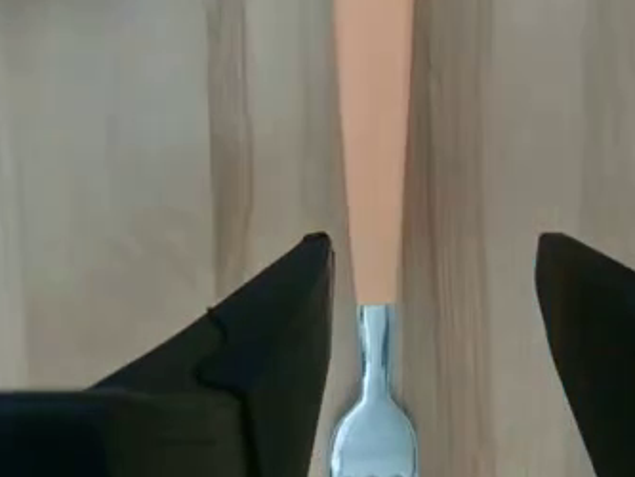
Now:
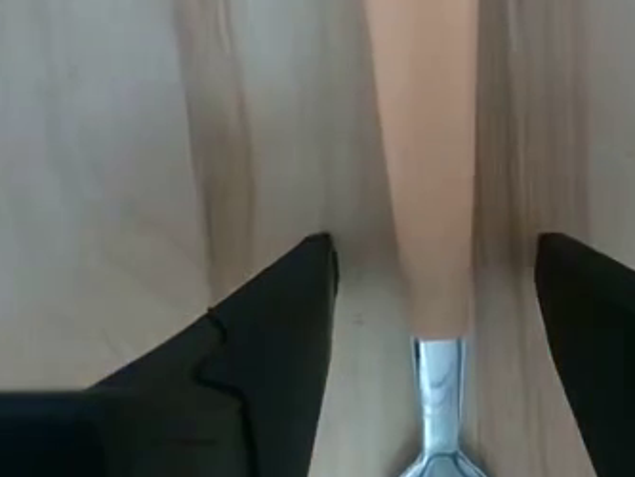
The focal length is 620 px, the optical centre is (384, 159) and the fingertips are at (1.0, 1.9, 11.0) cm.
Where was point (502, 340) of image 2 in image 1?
[420, 305]
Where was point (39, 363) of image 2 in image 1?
[82, 327]
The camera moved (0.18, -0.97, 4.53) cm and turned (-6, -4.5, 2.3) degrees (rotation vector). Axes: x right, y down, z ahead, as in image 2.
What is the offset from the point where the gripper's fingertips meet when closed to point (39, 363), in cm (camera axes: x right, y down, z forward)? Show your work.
In image 1: (82, 327)
Lens distortion: small
Without the rotation = (82, 327) rotated by (6, 4.5, -2.3) degrees = (151, 265)
Disparity in x = 151 - 39 = 112 px
Pixels from centre = 151 - 384 = -233 px
Depth = (focal length * move right - pixels from centre * move ahead) / disparity = (620 * 0.18 - (-233) * 4.53) / 112 = (111.6 - (-1055.49)) / 112 = 1167.09 / 112 = 10.4 cm
Right of the camera = (x - centre x) * depth / focal length = (39 - 384) * 10.4 / 620 = -5.8 cm
Down from the camera = (y - centre y) * depth / focal length = (363 - 159) * 10.4 / 620 = 3.4 cm
Offset = (right, down, depth) - fingertips = (-5.8, 3.4, 10.4) - (1.0, 1.9, 11.0) = (-6.8, 1.5, -0.6) cm
Between the fingers? no
